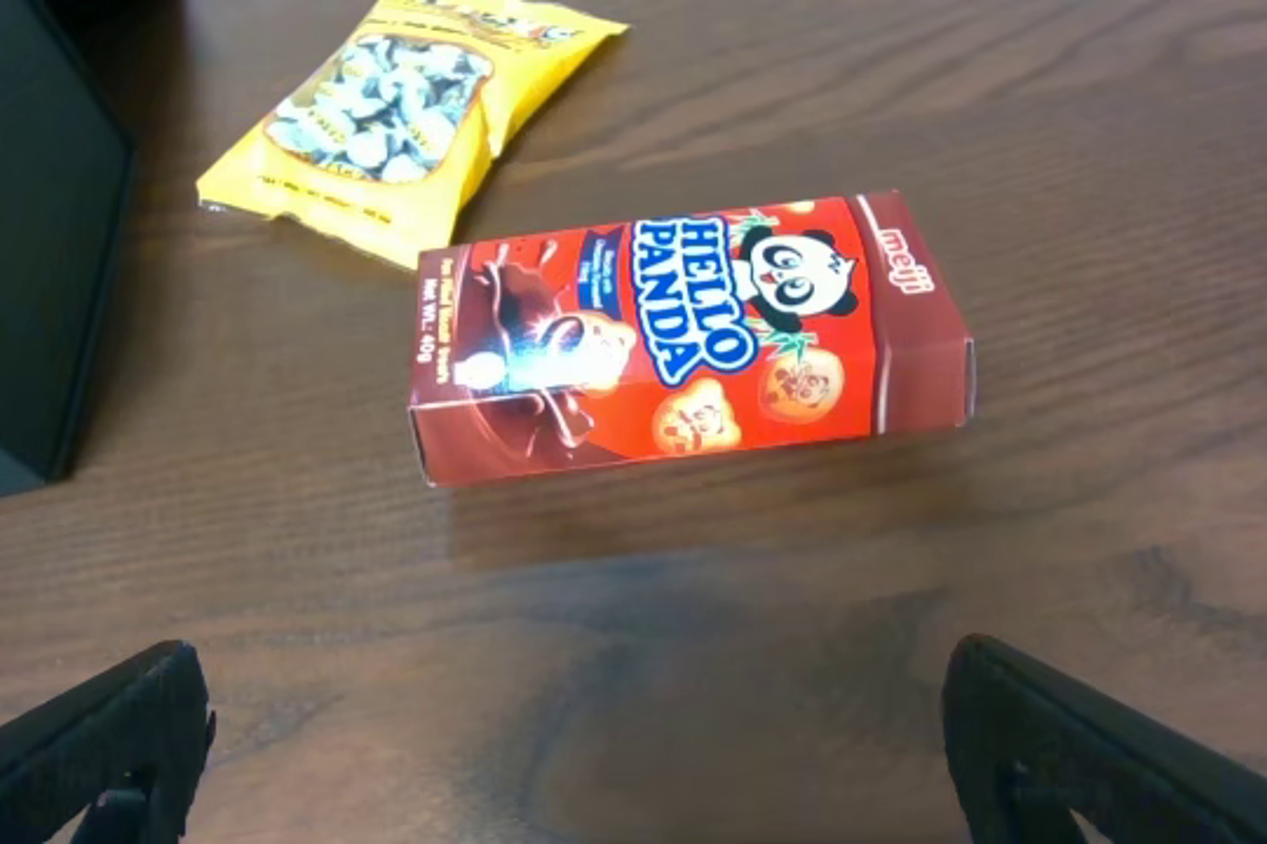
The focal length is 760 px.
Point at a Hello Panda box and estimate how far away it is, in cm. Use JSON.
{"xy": [740, 329], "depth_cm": 19.1}
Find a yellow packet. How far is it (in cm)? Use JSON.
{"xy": [364, 160], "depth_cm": 27.9}
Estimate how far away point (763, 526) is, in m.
0.206
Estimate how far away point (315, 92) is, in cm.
29.9
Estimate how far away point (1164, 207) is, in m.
0.249
